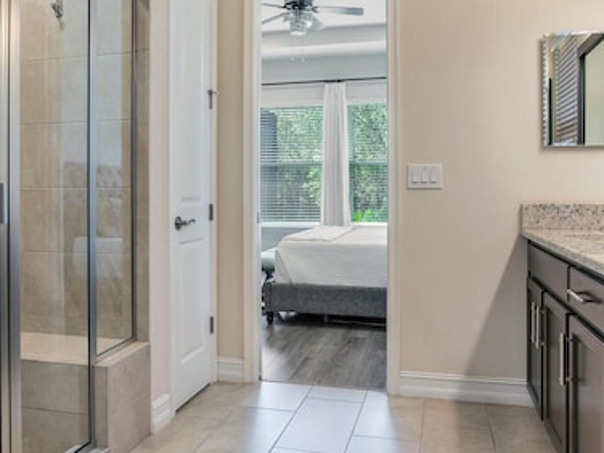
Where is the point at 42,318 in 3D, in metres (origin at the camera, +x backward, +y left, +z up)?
(-2.16, 1.01, -0.36)

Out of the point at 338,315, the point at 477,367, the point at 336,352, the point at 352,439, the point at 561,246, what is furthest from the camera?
the point at 338,315

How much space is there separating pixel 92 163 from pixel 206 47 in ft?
3.41

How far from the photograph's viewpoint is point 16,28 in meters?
1.84

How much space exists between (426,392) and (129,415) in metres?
1.51

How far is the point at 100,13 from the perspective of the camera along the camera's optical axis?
2295mm

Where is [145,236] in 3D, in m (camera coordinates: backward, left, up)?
(-2.43, 0.69, -0.04)

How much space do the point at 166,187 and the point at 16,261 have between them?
0.82 m

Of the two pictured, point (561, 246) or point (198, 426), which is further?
point (198, 426)

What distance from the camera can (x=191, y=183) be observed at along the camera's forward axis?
112 inches

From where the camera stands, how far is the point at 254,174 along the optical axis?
3.11 m

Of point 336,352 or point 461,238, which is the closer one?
point 461,238

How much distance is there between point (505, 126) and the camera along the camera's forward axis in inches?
111

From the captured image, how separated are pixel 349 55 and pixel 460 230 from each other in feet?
14.8

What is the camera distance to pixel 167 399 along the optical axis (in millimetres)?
2597

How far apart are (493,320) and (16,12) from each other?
2.53 metres

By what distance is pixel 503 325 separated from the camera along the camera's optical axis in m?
2.88

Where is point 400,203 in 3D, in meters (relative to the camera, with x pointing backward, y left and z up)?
(-2.93, -0.52, 0.13)

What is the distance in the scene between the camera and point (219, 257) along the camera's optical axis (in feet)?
10.3

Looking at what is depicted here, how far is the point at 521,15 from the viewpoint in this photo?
276cm

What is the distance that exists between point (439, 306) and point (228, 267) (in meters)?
1.16

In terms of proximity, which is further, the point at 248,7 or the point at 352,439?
the point at 248,7

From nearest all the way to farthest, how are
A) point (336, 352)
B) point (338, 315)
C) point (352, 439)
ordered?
point (352, 439) < point (336, 352) < point (338, 315)
